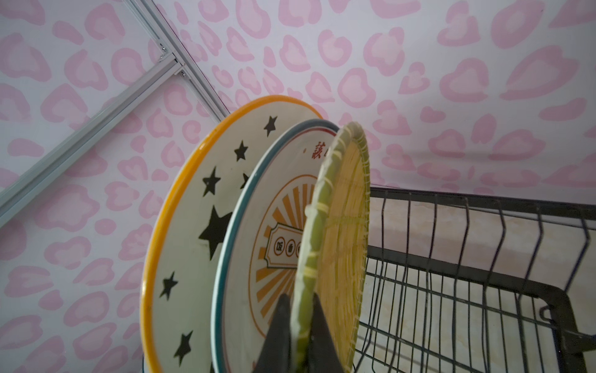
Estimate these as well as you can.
**Question:** how far is the yellow woven-look plate seen at (341,226) from the surface at (52,175) in real life
**Answer:** about 19.7 inches

**Question:** Which is closer to the camera if you compare the surface at (73,165) and the yellow woven-look plate seen at (341,226)?
**Answer:** the yellow woven-look plate seen at (341,226)

**Question:** Say the depth of the surface at (158,59).
**Answer:** about 19.3 inches

**Question:** What's the distance to the surface at (484,174) from the camera position?
**Answer:** about 15.4 inches

**Question:** Please tell me the depth of the surface at (52,175) as seen from the camera.
**Answer:** about 14.1 inches

**Question:** From this vantage point, how far off is the surface at (428,332)?
**Answer:** about 13.2 inches

**Question:** What is the depth value of the surface at (92,62)?
**Answer:** about 16.0 inches

